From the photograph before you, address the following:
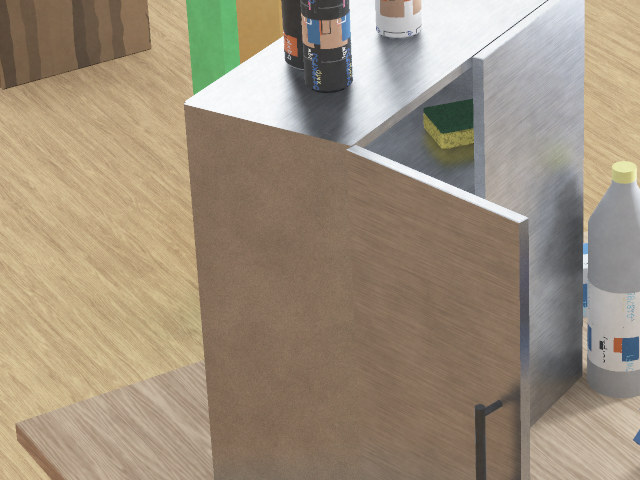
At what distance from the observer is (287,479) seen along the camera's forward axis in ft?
9.383

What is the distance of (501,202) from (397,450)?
13.74 inches

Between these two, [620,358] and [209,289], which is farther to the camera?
[620,358]

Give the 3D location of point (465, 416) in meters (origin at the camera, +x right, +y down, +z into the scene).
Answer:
(0.154, 0.186, 2.598)

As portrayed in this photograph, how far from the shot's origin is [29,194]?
18.170ft

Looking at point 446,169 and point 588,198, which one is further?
point 588,198

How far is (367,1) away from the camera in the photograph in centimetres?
291.5

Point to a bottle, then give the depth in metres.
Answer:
(615, 288), 3.079 metres

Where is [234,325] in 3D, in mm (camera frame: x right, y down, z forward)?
(-97, 97, 2798)

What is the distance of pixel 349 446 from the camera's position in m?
2.779

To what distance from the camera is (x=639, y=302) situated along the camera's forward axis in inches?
121.66

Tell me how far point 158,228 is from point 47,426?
2225mm

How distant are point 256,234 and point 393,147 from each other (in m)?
0.324

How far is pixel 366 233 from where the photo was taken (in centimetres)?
260.7

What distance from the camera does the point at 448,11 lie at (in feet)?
9.442

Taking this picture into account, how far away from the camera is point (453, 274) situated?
2.526 metres

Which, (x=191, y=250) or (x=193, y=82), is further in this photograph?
(x=191, y=250)

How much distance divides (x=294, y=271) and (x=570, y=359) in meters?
0.580
